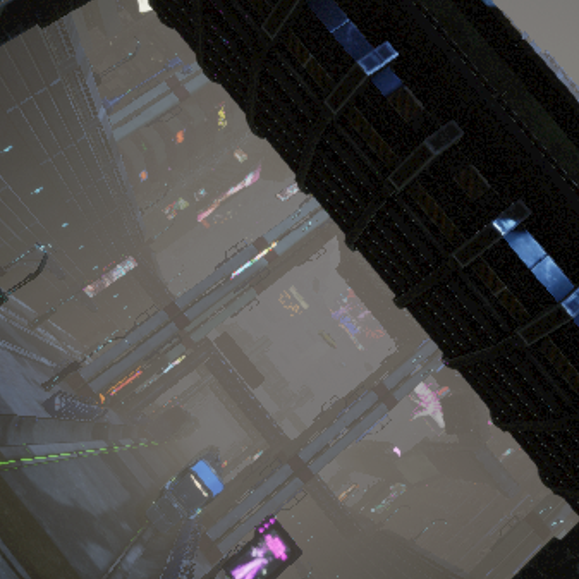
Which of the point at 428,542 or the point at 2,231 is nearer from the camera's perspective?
the point at 2,231

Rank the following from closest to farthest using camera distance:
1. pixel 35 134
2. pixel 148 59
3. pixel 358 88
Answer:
pixel 358 88
pixel 35 134
pixel 148 59

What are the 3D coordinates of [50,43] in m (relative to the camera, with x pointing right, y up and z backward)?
(-12.60, 12.73, -30.58)

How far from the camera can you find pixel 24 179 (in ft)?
123

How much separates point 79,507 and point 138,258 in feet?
129

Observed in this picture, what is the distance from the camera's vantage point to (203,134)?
72523mm

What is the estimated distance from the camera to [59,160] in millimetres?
38154

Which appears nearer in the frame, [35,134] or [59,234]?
[35,134]

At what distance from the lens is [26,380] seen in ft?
100

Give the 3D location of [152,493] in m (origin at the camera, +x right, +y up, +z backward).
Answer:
(-11.85, -17.72, -45.62)

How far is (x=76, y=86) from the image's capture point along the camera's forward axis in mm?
34430

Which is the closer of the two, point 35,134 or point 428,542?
point 35,134

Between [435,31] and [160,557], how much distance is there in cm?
3051

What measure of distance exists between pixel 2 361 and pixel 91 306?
1060 inches

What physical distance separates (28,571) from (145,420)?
45.9 metres

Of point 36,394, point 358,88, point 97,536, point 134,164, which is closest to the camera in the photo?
point 358,88

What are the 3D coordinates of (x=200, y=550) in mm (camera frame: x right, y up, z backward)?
(-6745, -19744, -39430)

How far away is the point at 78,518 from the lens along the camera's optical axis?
2495 centimetres

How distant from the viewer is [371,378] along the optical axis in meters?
54.7

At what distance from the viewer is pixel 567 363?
7082 millimetres

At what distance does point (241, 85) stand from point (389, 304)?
170ft

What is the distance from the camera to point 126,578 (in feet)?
72.9

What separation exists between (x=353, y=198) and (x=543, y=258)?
2.89 m
